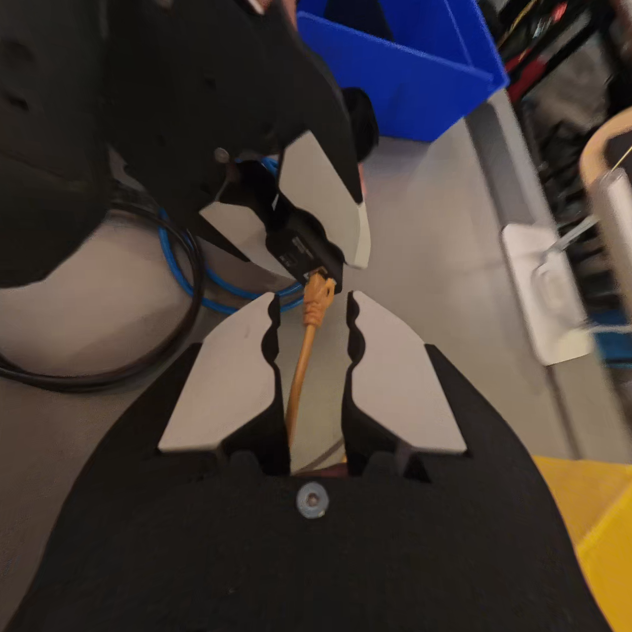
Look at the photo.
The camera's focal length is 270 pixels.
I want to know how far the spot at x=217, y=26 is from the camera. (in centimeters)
7.7

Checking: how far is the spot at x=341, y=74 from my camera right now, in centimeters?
25.2

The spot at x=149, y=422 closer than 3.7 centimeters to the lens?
No

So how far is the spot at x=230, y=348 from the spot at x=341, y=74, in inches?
11.6

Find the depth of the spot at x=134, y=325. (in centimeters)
19.5

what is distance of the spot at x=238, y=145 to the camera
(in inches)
4.1

